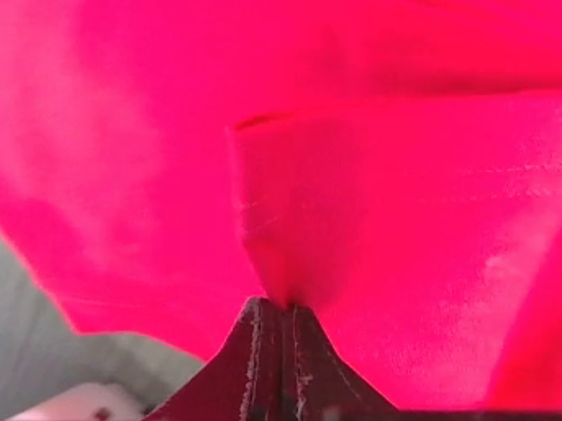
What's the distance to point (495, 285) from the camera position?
15.7 cm

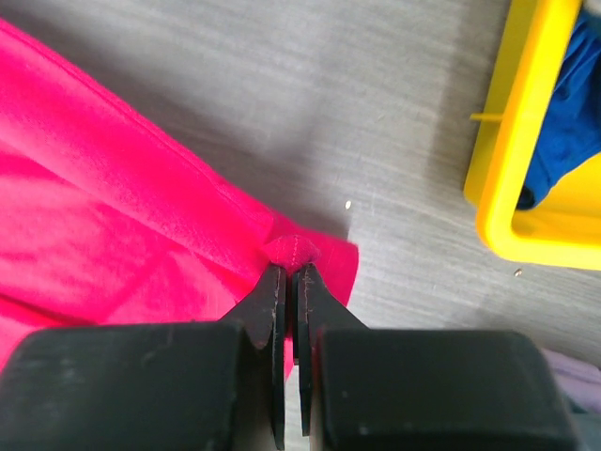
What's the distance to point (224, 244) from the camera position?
16.6 cm

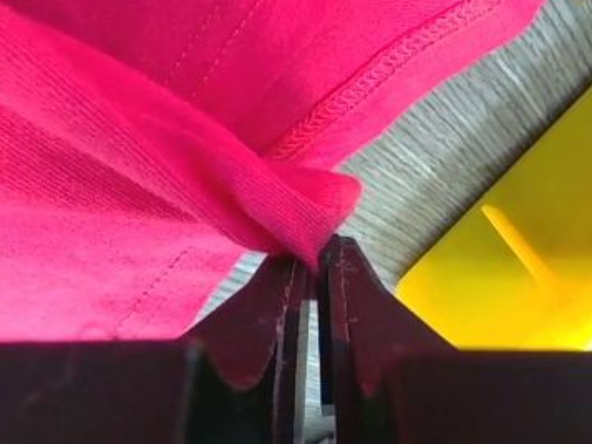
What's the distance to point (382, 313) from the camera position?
9.4 cm

